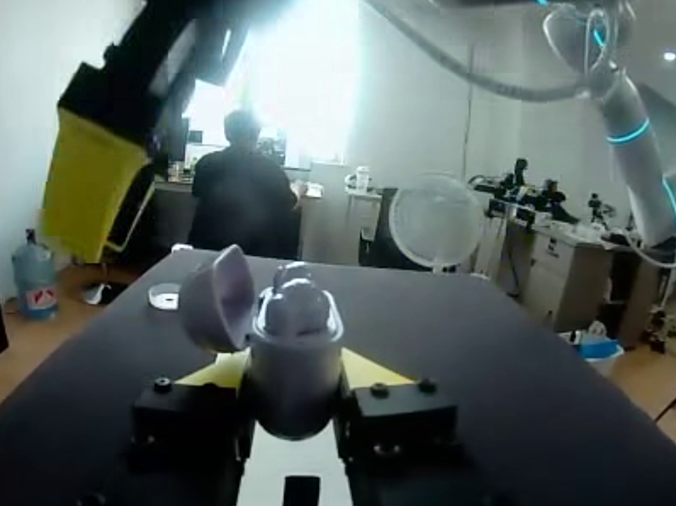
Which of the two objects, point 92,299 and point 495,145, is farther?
point 495,145

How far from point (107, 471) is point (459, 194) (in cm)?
134.7

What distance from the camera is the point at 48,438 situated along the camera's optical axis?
0.587ft

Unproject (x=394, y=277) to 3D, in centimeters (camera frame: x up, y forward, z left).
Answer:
(-5.0, 71.0, -11.4)

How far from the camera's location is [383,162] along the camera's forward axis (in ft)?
9.20

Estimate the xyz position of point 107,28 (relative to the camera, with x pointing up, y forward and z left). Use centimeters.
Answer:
(172.1, 192.3, 174.2)

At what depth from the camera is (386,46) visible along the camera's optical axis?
2.55 meters

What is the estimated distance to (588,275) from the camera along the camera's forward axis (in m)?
1.54

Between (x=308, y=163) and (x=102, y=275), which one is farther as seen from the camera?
(x=308, y=163)

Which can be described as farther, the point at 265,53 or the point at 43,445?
the point at 265,53

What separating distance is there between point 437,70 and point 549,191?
144.4 centimetres

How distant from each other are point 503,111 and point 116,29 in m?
3.34

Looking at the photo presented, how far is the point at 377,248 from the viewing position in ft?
5.82

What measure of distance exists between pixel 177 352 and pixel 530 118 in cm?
325.1

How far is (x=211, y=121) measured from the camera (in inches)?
103.95

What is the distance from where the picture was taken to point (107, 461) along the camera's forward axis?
0.19 m

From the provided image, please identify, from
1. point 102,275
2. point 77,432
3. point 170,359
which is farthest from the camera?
point 102,275

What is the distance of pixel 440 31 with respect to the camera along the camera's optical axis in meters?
2.54

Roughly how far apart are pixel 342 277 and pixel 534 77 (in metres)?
3.00

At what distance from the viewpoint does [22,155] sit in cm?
144.4

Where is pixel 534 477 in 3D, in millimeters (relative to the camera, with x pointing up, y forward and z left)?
(-189, 221, -168)

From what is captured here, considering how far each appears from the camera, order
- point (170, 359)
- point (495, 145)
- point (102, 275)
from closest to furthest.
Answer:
point (170, 359)
point (102, 275)
point (495, 145)

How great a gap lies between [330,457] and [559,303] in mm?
1775
